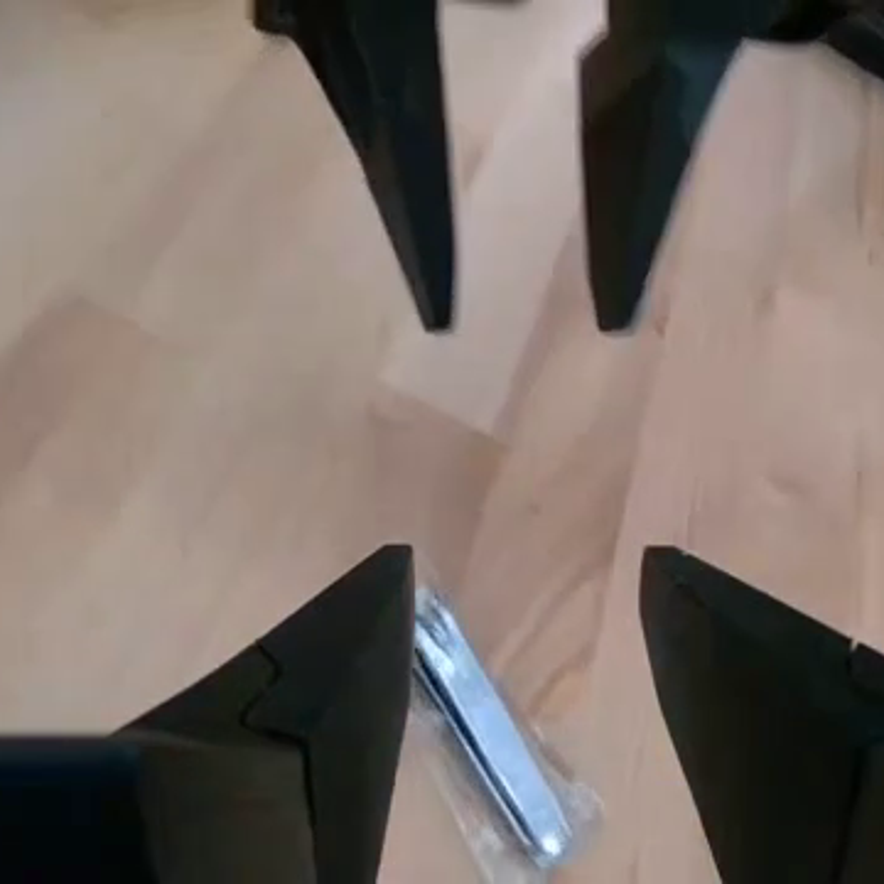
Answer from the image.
### How much up-down offset separates the packet near (492, 740) from the TCP's approach line in the tool frame? Reply in plain English.
Just 88 millimetres down.

### How far in front of the tool tip does the packet near (492, 740) sit along the tool axis, ignoring sideways offset? Reply in plain English.
74 millimetres or so.

### Tell me the sideways offset of the packet near (492, 740) relative to the end effector. Reply in plain English.
Roughly 2 millimetres to the left for the packet near (492, 740).

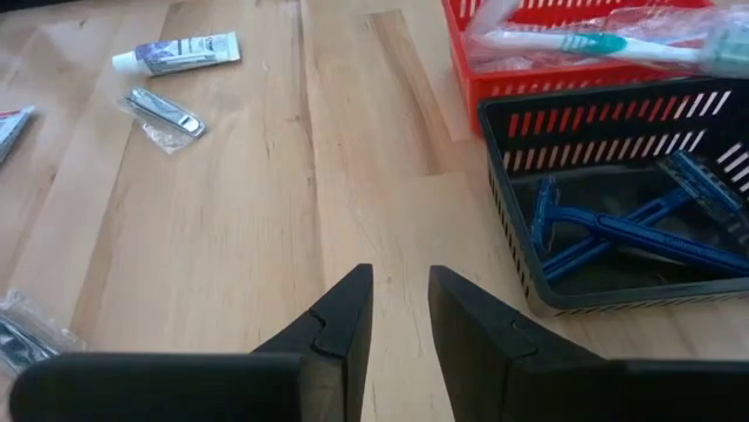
### How much up-down offset separates the packet near (609, 43) from the TCP's approach line in the tool frame? Reply in plain English.
Just 70 millimetres up.

### How far in front of the tool tip does the packet near (609, 43) sit along the tool axis, ignoring sideways offset? Reply in plain English.
123 millimetres or so.

### Tell me the sideways offset of the packet near (609, 43) relative to the end effector. Reply in plain English.
Roughly 115 millimetres to the right for the packet near (609, 43).

